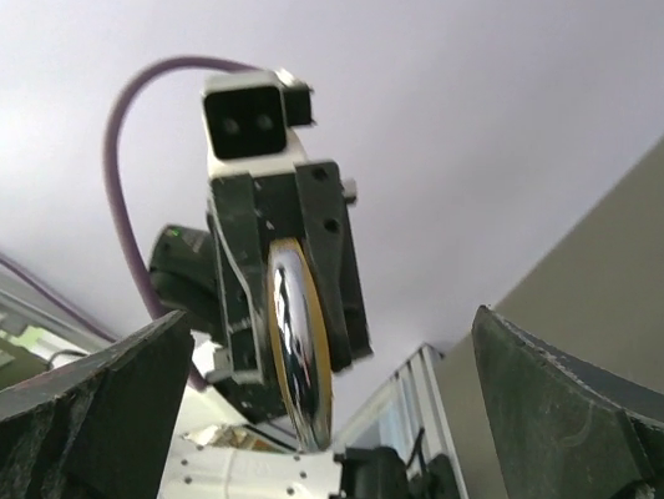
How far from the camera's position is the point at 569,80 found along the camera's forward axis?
0.599 metres

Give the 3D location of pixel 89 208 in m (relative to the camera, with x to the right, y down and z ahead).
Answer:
(-0.339, -0.057, 0.690)

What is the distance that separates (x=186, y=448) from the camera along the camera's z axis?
1.593ft

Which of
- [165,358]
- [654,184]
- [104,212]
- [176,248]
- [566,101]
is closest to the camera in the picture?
[165,358]

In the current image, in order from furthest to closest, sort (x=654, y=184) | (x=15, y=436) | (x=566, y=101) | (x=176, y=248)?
1. (x=566, y=101)
2. (x=654, y=184)
3. (x=176, y=248)
4. (x=15, y=436)

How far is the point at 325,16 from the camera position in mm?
576

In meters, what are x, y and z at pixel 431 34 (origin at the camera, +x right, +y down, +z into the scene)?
(0.120, -0.258, 0.582)

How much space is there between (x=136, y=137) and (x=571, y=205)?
23.43 inches

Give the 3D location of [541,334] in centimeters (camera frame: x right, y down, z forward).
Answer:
(25.2, 10.3, 57.8)

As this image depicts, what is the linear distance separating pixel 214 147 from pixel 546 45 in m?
0.492

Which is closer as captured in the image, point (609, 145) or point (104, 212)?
point (609, 145)

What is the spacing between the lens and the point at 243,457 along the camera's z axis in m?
0.486

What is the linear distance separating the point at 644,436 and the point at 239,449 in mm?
491

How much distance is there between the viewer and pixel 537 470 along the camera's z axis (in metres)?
0.099

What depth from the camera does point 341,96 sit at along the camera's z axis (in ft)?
2.021

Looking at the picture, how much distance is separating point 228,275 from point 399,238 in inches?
18.99

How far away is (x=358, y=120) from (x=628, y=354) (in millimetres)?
405

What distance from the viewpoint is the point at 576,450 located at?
0.083 m

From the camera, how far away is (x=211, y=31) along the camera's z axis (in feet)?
1.926

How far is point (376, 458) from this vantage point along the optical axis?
1.612 ft

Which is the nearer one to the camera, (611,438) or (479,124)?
(611,438)

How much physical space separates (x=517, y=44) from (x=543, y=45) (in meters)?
0.032

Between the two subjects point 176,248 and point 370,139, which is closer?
point 176,248
